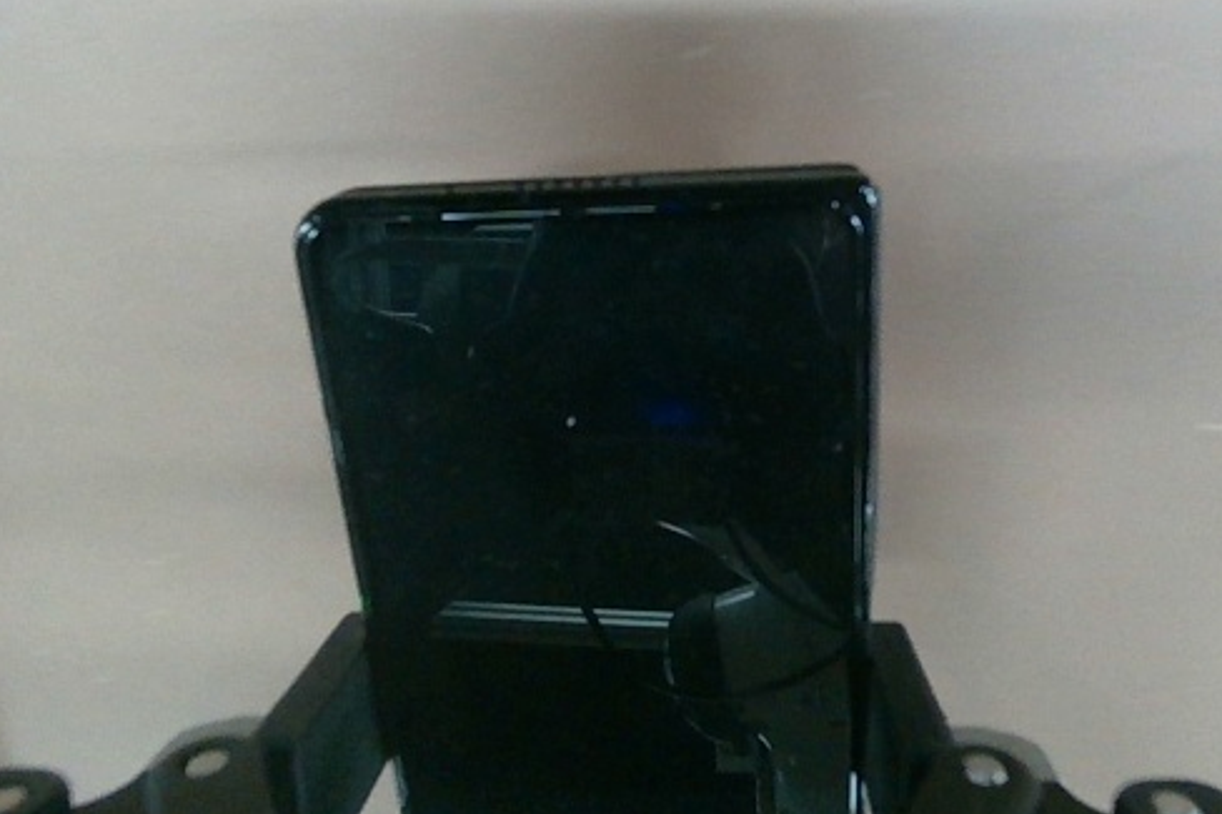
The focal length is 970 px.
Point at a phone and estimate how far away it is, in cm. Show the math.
Position in the image: (599, 386)
Edges: (355, 554), (870, 529)
Size in pixels = √((870 − 355)² + (554 − 529)²) = 516 px
Real size ≈ 6.9 cm
Distance from the camera = focal length × real size / size in pixels = 970 × 6.9 / 516 = 13.0 cm
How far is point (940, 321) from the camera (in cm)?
20.1
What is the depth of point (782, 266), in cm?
11.4
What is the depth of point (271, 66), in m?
0.191
